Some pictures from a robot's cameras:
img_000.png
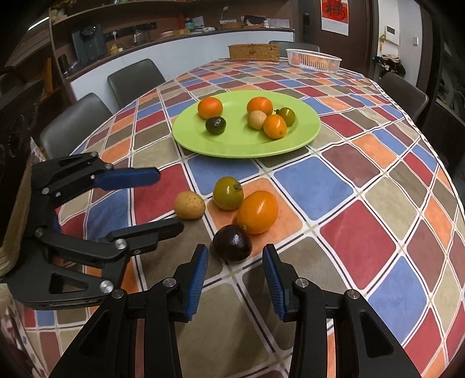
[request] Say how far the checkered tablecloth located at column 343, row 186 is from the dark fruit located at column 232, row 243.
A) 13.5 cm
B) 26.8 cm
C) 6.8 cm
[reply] A)
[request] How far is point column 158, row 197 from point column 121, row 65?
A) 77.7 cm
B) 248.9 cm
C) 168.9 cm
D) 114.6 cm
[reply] D)
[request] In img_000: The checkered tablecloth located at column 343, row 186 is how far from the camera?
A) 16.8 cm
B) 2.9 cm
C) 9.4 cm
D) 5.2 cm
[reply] A)
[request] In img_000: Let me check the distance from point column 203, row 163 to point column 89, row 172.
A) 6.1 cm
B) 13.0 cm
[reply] B)
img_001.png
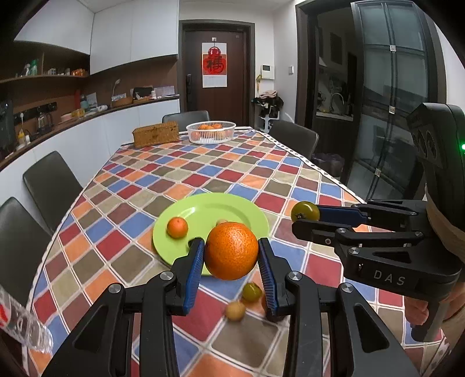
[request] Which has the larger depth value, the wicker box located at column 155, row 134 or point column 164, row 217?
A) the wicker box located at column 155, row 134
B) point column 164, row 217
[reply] A)
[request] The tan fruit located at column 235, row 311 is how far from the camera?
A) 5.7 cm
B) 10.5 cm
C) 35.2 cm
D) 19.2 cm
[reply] D)
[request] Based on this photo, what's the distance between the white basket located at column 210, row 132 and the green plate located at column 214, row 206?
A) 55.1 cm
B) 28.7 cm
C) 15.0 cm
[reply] A)
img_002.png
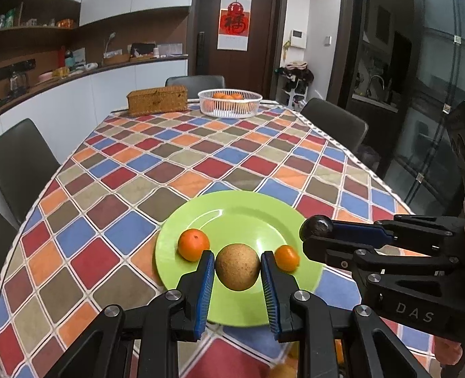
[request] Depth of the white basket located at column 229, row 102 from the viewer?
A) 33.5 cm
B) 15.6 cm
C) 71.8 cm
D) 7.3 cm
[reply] C)
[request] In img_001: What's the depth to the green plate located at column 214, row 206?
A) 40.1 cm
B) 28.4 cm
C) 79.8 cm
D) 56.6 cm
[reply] A)
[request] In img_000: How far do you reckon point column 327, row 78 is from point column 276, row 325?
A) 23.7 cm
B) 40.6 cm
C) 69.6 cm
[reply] C)
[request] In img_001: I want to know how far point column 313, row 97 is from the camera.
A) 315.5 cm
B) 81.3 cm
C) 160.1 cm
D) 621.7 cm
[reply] C)
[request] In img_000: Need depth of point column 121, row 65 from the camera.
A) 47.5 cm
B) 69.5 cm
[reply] B)
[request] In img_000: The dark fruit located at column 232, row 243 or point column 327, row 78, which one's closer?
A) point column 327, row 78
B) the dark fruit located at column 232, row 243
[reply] B)
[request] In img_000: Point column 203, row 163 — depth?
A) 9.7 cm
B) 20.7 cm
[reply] B)
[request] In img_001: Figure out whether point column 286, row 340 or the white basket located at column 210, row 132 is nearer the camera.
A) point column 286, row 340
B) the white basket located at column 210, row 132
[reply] A)
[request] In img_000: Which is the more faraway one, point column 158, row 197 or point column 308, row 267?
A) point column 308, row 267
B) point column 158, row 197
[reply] B)
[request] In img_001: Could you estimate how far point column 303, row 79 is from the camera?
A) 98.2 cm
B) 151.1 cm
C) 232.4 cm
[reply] B)
